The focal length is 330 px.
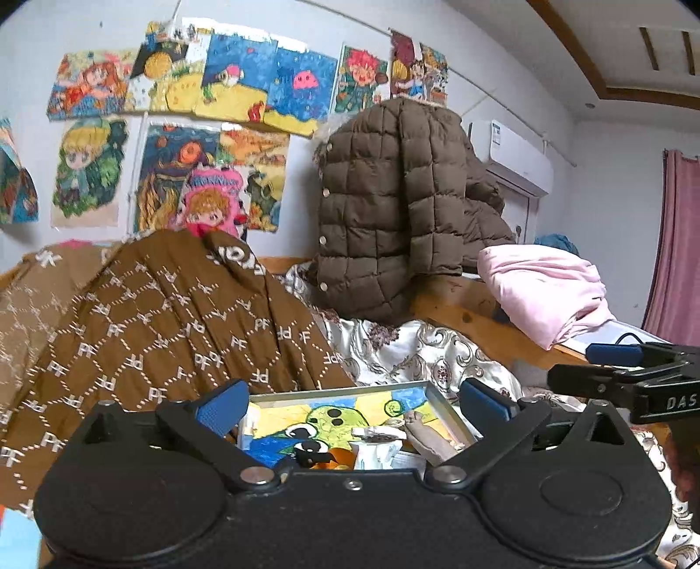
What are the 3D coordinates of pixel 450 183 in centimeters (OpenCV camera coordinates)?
(23.6, -29.5, 75.2)

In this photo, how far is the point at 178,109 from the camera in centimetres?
83.5

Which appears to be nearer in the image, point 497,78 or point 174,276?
point 174,276

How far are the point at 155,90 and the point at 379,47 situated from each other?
0.960 meters

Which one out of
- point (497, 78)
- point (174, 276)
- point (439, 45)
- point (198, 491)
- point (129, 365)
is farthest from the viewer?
point (497, 78)

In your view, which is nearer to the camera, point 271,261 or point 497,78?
point 271,261

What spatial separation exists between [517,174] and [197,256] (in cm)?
170.6

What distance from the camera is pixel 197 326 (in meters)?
0.588

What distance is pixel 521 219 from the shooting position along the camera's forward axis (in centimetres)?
205.3

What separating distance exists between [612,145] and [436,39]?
2102 mm

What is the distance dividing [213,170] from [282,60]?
1.649ft

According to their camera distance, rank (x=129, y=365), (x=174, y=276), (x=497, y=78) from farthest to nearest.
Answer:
(x=497, y=78), (x=174, y=276), (x=129, y=365)

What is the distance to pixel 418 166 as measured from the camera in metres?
0.785

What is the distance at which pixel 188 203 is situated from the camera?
0.961m

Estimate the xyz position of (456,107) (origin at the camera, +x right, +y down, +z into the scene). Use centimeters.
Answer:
(54.0, -103.8, 146.0)

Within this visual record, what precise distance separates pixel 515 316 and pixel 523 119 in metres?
1.956

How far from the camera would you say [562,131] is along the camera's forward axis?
2.166m

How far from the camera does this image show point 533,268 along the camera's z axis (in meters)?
0.648

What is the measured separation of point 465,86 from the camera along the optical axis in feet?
4.760

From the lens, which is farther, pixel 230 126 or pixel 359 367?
pixel 230 126

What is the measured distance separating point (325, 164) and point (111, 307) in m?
0.719

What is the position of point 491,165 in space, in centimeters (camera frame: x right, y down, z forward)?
(72.6, -73.1, 152.7)

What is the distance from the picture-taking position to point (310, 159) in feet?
3.778
